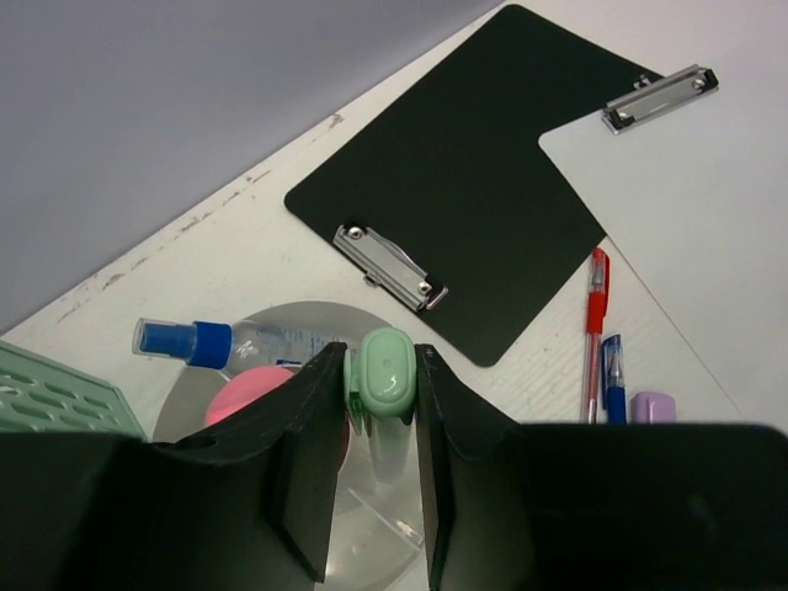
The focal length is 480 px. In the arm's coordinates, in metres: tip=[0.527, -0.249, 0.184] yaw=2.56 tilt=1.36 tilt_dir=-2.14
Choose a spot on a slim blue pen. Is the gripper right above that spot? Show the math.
Slim blue pen: pixel (613, 394)
Going straight down, the gripper lands at: (378, 354)
Gap right in the image: about 0.126 m
Gap up in the image: about 0.032 m (measured in the arm's xy plane; from this camera angle, the point appears below the landing spot)
Image right, in the arm's axes = (cos(yaw), sin(yaw)) = (cos(2.56), sin(2.56)) = (-0.836, 0.549)
Image up, in the arm's axes = (-sin(yaw), cos(yaw)) = (-0.549, -0.836)
Move = gap right * image right + gap up * image up = 0.126 * (-0.836, 0.549) + 0.032 * (-0.549, -0.836) = (-0.123, 0.042) m
Target = tip + move = (0.527, -0.249) + (-0.123, 0.042) = (0.404, -0.207) m
Distance to move = sqrt((-0.123)^2 + 0.042^2) = 0.130 m
Lined up (within 0.02 m)? 0.130 >= 0.02, so no
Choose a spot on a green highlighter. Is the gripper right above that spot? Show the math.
Green highlighter: pixel (378, 372)
Going straight down, the gripper lands at: (378, 354)
Gap right in the image: about 0.003 m
Gap up in the image: about -0.014 m
Image right, in the arm's axes = (cos(yaw), sin(yaw)) = (cos(2.56), sin(2.56)) = (-0.836, 0.549)
Image up, in the arm's axes = (-sin(yaw), cos(yaw)) = (-0.549, -0.836)
Move = gap right * image right + gap up * image up = 0.003 * (-0.836, 0.549) + (-0.014) * (-0.549, -0.836) = (0.005, 0.013) m
Target = tip + move = (0.527, -0.249) + (0.005, 0.013) = (0.532, -0.236) m
Distance to move = sqrt(0.005^2 + 0.013^2) = 0.014 m
Lined up (within 0.02 m)? 0.014 < 0.02, so yes
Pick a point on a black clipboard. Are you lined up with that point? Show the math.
Black clipboard: pixel (450, 179)
Going straight down, the gripper lands at: (378, 354)
Gap right in the image: about 0.032 m
Gap up in the image: about 0.213 m
Image right, in the arm's axes = (cos(yaw), sin(yaw)) = (cos(2.56), sin(2.56)) = (-0.836, 0.549)
Image up, in the arm's axes = (-sin(yaw), cos(yaw)) = (-0.549, -0.836)
Move = gap right * image right + gap up * image up = 0.032 * (-0.836, 0.549) + 0.213 * (-0.549, -0.836) = (-0.144, -0.160) m
Target = tip + move = (0.527, -0.249) + (-0.144, -0.160) = (0.383, -0.409) m
Distance to move = sqrt((-0.144)^2 + (-0.160)^2) = 0.215 m
Lined up (within 0.02 m)? 0.215 >= 0.02, so no
